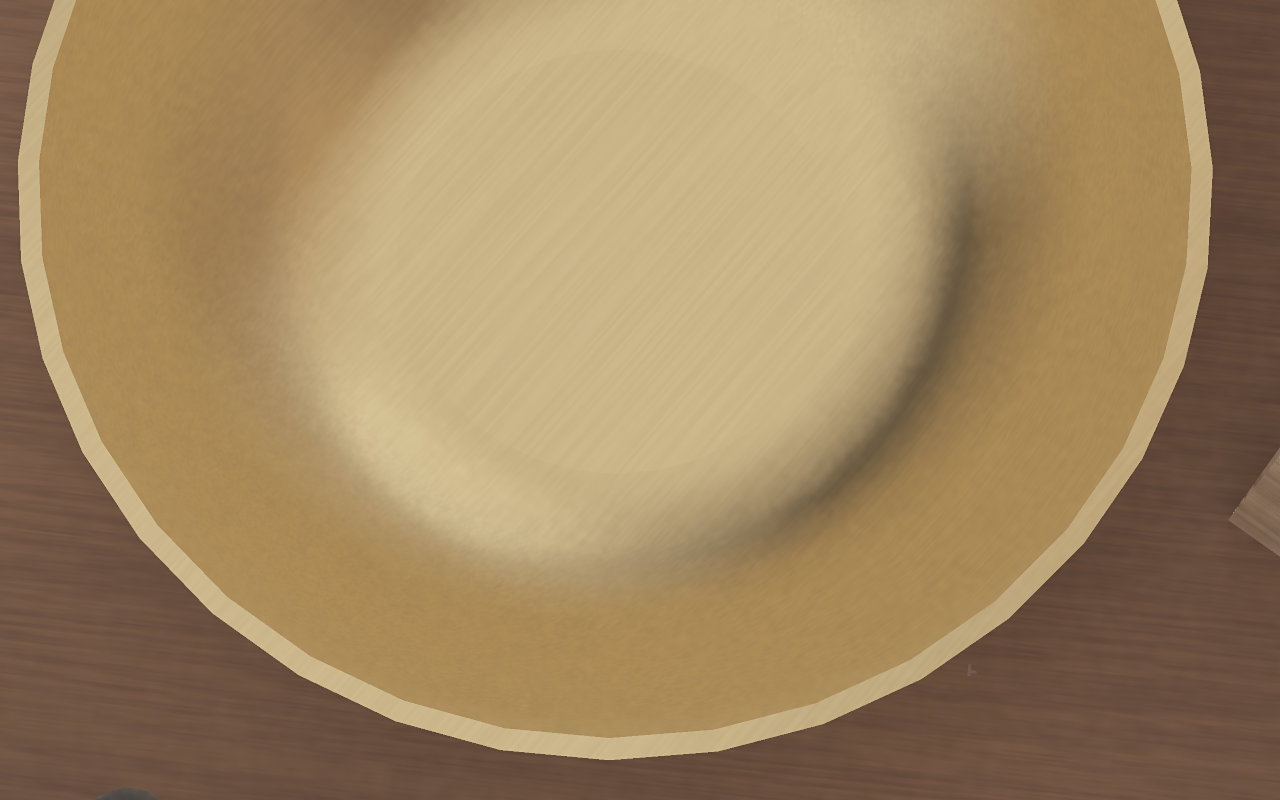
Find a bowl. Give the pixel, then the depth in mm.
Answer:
(614, 332), 495 mm

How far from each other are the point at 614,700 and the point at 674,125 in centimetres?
9.9

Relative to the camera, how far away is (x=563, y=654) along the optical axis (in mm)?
466

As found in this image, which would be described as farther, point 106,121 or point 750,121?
point 750,121

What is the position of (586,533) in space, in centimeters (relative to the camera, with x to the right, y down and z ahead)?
(-0.8, 2.0, 48.6)

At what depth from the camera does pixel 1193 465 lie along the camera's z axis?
493 mm

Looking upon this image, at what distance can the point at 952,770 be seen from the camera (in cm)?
48.1

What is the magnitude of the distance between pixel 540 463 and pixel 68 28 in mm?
96

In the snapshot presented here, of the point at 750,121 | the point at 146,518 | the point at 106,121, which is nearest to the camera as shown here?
the point at 146,518

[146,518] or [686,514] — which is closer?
[146,518]

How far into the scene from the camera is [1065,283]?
477mm

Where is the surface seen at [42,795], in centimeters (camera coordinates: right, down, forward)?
(-8.9, 5.9, 48.1)

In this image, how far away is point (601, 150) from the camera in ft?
1.647

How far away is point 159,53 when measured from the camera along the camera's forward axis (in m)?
0.480

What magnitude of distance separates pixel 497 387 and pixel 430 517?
0.078ft

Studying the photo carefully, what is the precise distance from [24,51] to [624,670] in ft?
0.469

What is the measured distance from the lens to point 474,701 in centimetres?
44.7

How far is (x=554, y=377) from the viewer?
0.493 metres
